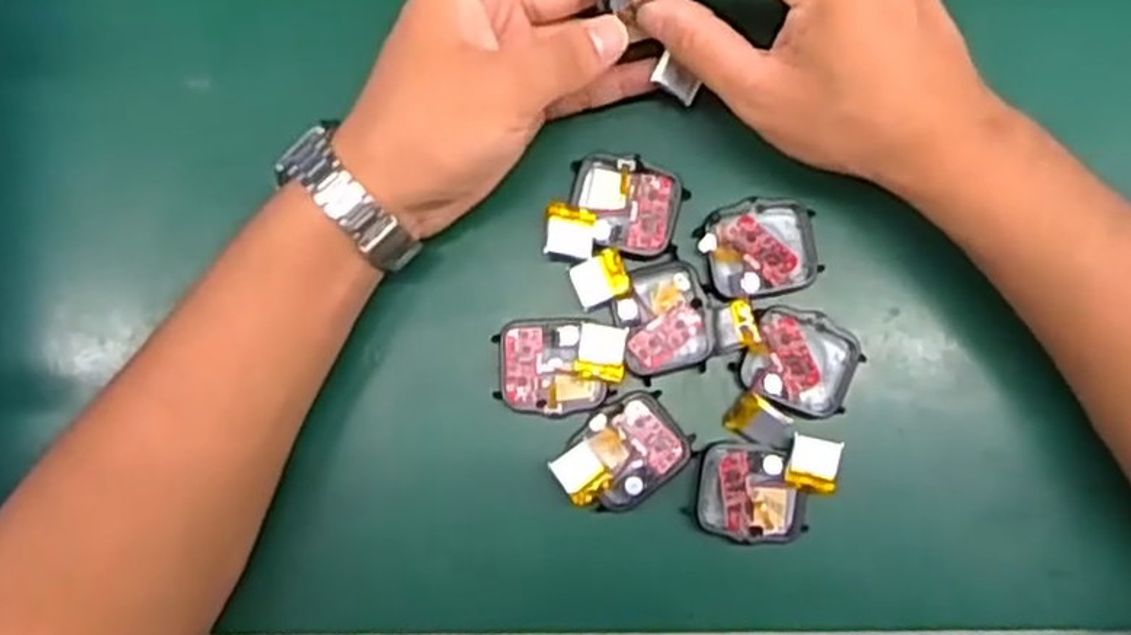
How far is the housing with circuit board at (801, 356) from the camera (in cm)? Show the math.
Endpoints: (758, 313), (865, 360)
Real span ~ 4.7 cm
Span in the image = sqrt((865 - 758)**2 + (360 - 313)**2) = 117 px
Focal length ~ 950 px
Depth = focal length * real span / span in the image = 950 * 4.7 / 117 = 38.2 cm
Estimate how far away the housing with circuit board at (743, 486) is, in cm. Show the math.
Endpoints: (695, 495), (805, 495)
Real span ~ 4.4 cm
Span in the image = 805 - 695 = 110 px
Depth = focal length * real span / span in the image = 950 * 4.4 / 110 = 38.0 cm
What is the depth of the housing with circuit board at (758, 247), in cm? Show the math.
Endpoints: (697, 249), (816, 249)
Real span ~ 4.8 cm
Span in the image = 816 - 697 = 119 px
Depth = focal length * real span / span in the image = 950 * 4.8 / 119 = 38.3 cm
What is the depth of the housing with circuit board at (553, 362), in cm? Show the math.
Endpoints: (493, 341), (626, 341)
Real span ~ 5.4 cm
Span in the image = 626 - 493 = 133 px
Depth = focal length * real span / span in the image = 950 * 5.4 / 133 = 38.6 cm
